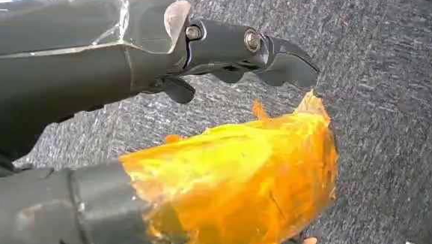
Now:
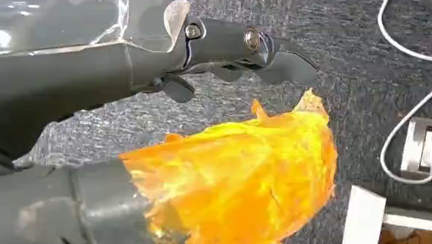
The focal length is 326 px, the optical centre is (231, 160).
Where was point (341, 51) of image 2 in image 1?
[425, 92]
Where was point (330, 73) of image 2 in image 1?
[407, 114]
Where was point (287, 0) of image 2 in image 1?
[373, 27]
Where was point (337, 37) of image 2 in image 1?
[423, 76]
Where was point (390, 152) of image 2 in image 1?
out of view
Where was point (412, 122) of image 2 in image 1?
out of view
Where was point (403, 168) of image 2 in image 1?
out of view
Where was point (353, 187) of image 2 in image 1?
out of view
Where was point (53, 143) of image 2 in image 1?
[117, 130]
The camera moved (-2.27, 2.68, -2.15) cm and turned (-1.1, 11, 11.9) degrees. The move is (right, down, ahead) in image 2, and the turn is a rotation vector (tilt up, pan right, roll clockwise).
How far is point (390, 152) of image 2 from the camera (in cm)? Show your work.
Match in image 1: out of view, so can't triangulate
Depth ≈ 62.5 cm
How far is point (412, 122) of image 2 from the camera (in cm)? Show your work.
Match in image 1: out of view, so can't triangulate
Depth ≈ 61.8 cm
